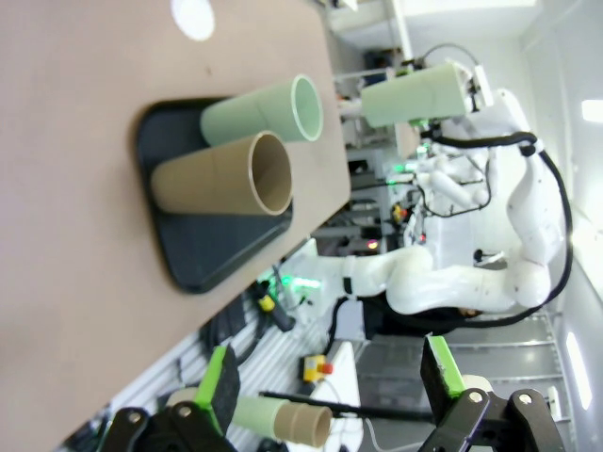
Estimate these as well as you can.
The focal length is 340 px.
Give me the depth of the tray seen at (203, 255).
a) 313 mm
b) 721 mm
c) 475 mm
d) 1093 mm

c

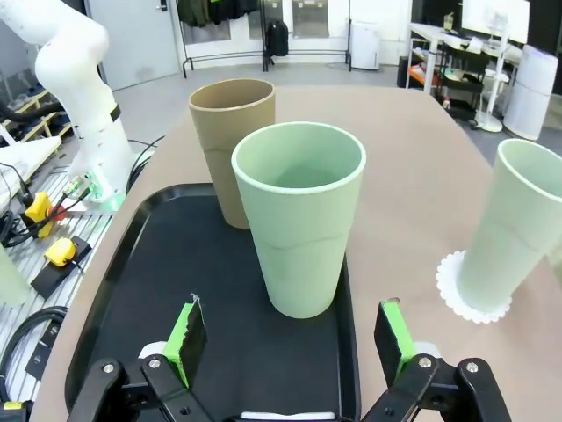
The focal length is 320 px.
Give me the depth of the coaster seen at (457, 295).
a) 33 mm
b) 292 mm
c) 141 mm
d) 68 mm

b

